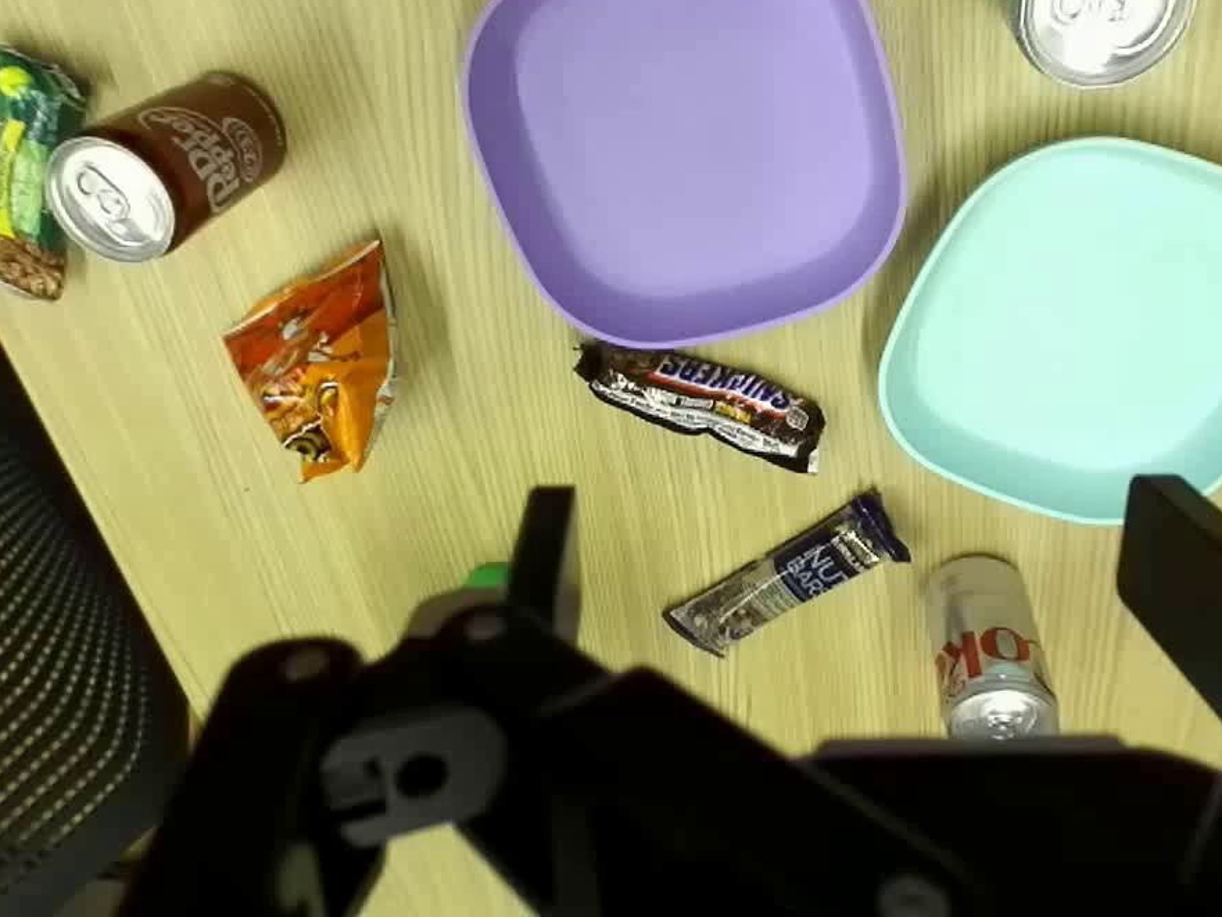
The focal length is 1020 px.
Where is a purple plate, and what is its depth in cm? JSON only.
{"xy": [673, 314], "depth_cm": 51.2}
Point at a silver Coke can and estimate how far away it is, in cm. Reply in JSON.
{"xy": [988, 633], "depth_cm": 51.5}
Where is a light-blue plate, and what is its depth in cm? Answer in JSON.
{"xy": [1117, 333], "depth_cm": 48.7}
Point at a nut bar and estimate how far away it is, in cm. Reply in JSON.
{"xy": [788, 576], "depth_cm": 57.7}
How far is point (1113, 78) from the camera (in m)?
0.344
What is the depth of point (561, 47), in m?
0.456
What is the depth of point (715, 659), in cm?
63.4
